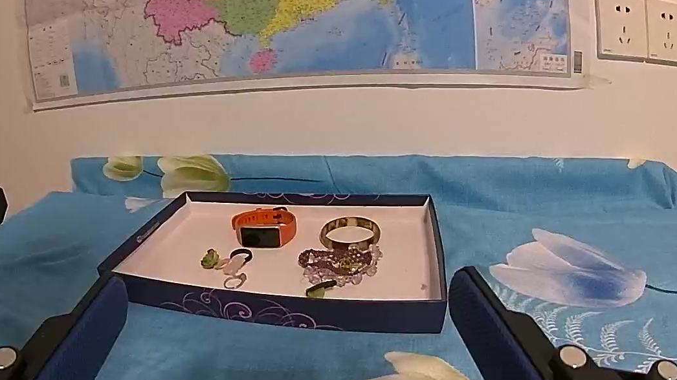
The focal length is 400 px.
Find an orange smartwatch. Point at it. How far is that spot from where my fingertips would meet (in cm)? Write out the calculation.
Where the fingertips would meet: pixel (289, 274), depth: about 12.9 cm
Orange smartwatch: pixel (267, 226), depth: about 39.8 cm
Forward = object depth - fingertip depth = 39.8 - 12.9 = 26.9 cm
Right of the fingertips: about -2.0 cm
Down from the fingertips: about 2.6 cm
Distance = sqrt(forward^2 + right^2 + down^2) = sqrt(26.9^2 + (-2.0)^2 + 2.6^2) = 27.1 cm
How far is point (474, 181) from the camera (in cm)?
46.2
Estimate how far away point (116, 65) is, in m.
0.59
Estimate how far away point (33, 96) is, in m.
0.68
